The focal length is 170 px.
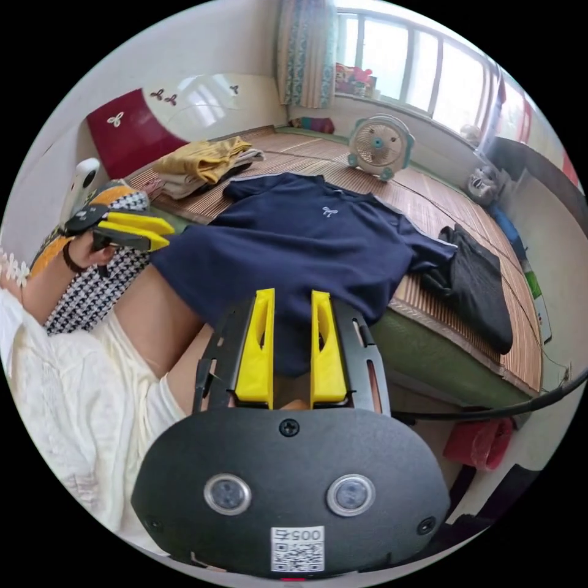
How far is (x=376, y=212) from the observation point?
0.469 metres

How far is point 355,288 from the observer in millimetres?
311

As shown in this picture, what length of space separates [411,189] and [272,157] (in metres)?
0.757

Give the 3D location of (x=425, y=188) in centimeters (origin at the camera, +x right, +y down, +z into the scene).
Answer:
(78.7, -65.7, 72.9)

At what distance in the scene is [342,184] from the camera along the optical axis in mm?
579

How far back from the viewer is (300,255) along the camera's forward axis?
0.372 metres

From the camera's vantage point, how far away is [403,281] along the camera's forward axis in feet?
1.176

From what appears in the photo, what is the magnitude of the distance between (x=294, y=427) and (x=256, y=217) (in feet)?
1.579

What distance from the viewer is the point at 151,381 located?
0.731 ft

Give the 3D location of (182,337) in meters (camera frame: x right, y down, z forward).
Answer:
(-0.212, 0.075, 0.273)

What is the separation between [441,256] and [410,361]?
0.893 feet

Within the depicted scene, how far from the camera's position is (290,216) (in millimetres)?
446

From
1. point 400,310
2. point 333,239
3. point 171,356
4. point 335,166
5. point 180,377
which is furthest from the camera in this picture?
point 335,166

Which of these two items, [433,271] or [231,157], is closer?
[433,271]

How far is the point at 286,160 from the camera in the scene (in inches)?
27.78

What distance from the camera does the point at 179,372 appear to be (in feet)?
0.728

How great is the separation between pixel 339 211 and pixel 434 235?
354 mm

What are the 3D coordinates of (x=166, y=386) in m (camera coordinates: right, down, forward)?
(-0.211, 0.145, 0.209)

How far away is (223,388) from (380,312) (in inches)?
12.32

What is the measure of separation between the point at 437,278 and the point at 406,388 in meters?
0.672

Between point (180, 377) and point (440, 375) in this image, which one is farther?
point (440, 375)

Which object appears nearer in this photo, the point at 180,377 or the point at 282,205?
the point at 180,377

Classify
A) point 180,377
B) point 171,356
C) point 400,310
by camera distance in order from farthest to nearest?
point 400,310 → point 171,356 → point 180,377
